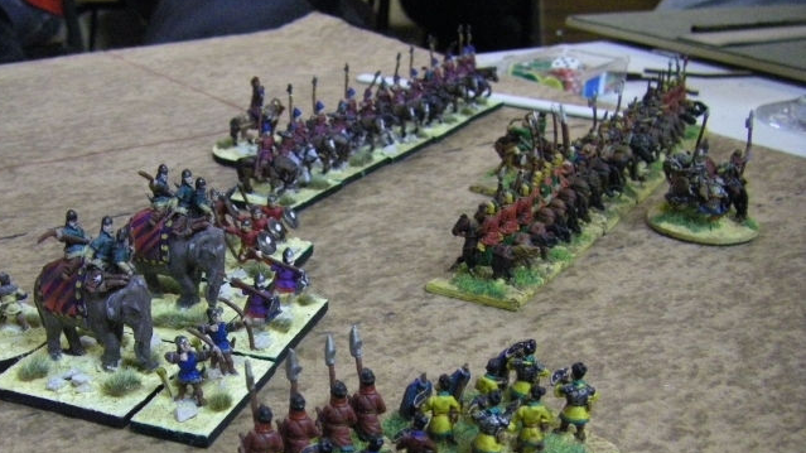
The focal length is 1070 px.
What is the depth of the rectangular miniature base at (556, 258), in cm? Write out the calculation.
Edges: (426, 291), (663, 175)
Physical size ≈ 9.4 cm
Size in the image = √((663 − 426)² + (291 − 175)²) = 264 px
Depth = focal length × physical size ÷ size in the image = 1070 × 9.4 ÷ 264 = 38.1 cm
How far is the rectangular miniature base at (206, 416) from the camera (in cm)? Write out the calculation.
Edges: (129, 426), (275, 370)
Physical size ≈ 3.9 cm
Size in the image = √((275 − 129)² + (426 − 370)²) = 156 px
Depth = focal length × physical size ÷ size in the image = 1070 × 3.9 ÷ 156 = 26.8 cm
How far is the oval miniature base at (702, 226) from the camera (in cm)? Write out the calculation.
Edges: (645, 215), (756, 237)
Physical size ≈ 4.0 cm
Size in the image = √((756 − 645)² + (237 − 215)²) = 113 px
Depth = focal length × physical size ÷ size in the image = 1070 × 4.0 ÷ 113 = 37.9 cm
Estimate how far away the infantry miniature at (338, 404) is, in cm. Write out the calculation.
Edges: (332, 335), (332, 445)
Physical size ≈ 2.5 cm
Size in the image = 445 − 335 = 110 px
Depth = focal length × physical size ÷ size in the image = 1070 × 2.5 ÷ 110 = 24.3 cm
